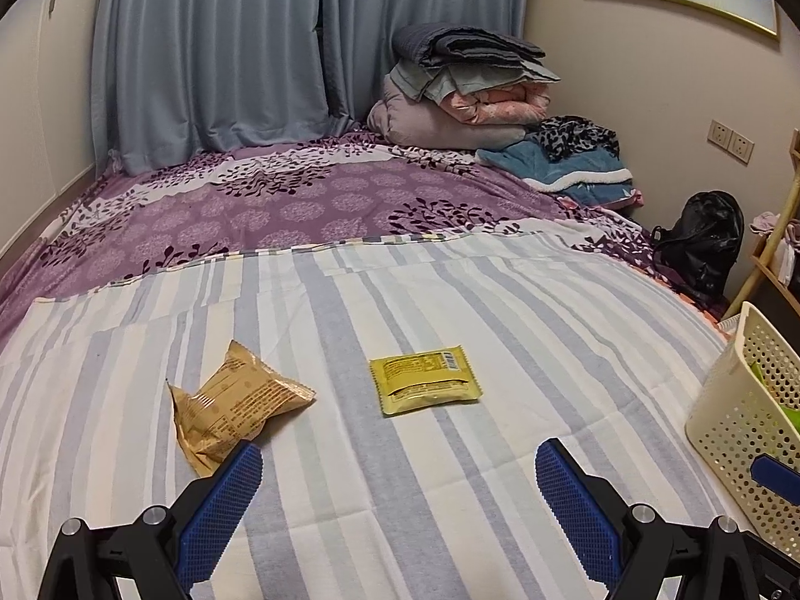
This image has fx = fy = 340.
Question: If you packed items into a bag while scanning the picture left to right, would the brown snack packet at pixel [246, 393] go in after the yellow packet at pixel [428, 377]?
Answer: no

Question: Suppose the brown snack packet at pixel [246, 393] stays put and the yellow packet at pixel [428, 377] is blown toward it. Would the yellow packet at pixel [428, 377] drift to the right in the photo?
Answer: no

